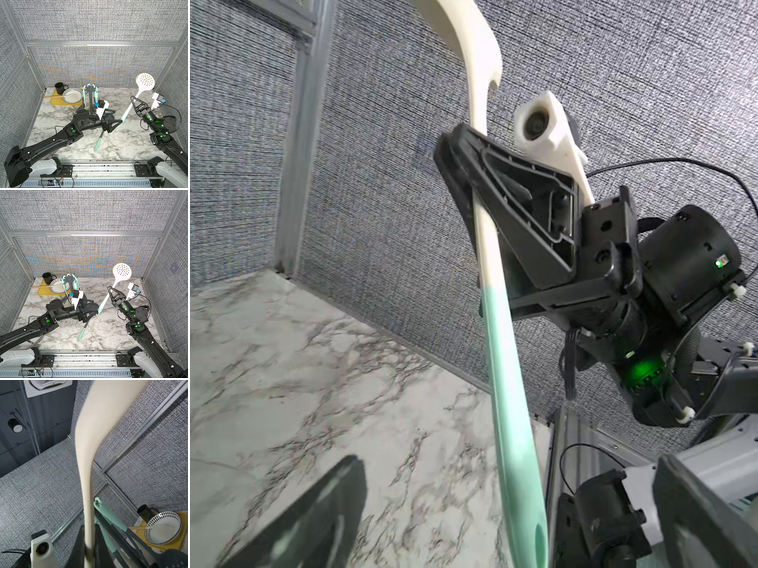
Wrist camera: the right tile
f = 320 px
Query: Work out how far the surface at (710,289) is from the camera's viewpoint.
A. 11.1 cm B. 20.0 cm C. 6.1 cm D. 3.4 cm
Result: B
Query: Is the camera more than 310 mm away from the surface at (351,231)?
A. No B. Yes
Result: B
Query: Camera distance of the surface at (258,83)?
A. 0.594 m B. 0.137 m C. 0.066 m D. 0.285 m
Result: A
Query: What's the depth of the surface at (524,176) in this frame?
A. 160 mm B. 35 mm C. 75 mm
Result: A
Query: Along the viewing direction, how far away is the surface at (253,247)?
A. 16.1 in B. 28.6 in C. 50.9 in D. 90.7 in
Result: B
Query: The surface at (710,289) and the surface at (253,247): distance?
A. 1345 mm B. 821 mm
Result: B
